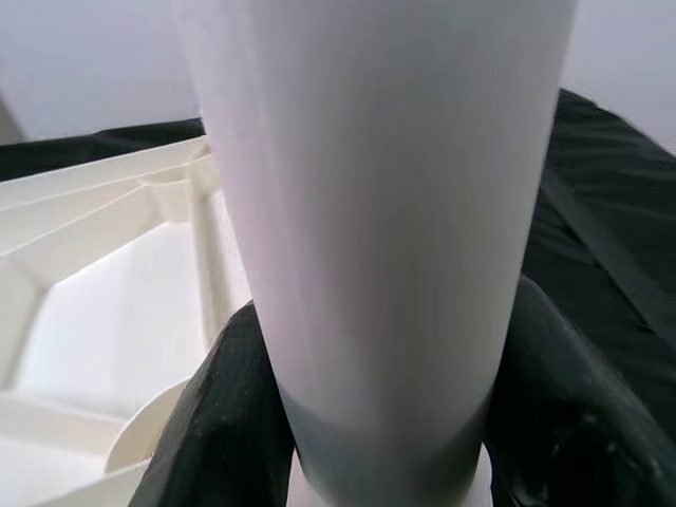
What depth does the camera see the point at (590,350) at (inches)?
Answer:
2.3
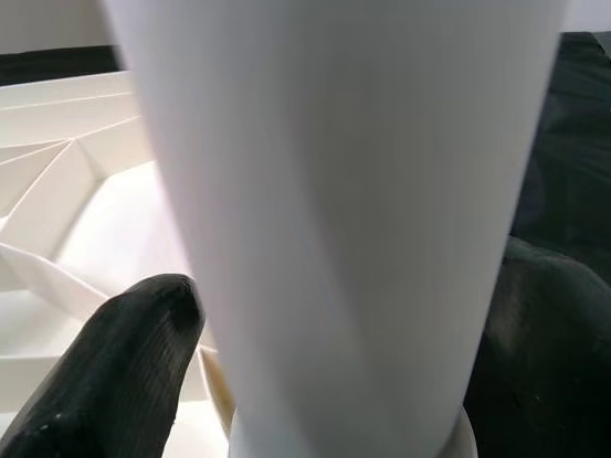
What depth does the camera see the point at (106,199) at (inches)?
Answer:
10.9
